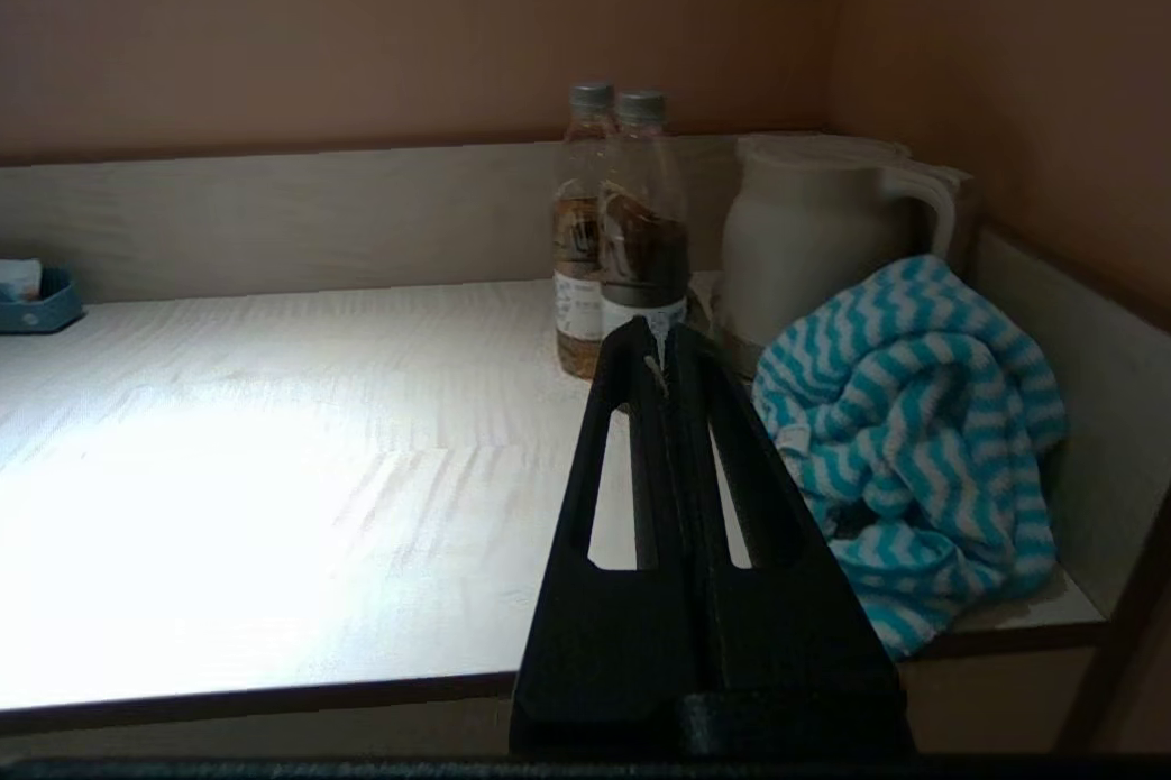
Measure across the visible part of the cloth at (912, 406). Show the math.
True span ≈ 19.2 cm
Edge pixels: (849, 289), (1015, 596)
Apparent span = sqrt((1015 - 849)^2 + (596 - 289)^2) = 349 px
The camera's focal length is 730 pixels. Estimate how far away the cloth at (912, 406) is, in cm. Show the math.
Distance from the camera = focal length * true span / apparent span = 730 * 19.2 / 349 = 40.2 cm
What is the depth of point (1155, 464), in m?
0.337
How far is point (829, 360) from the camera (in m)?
0.427
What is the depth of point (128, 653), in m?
0.375
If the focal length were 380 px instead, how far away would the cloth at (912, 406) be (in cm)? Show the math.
Distance from the camera = focal length * true span / apparent span = 380 * 19.2 / 349 = 20.9 cm
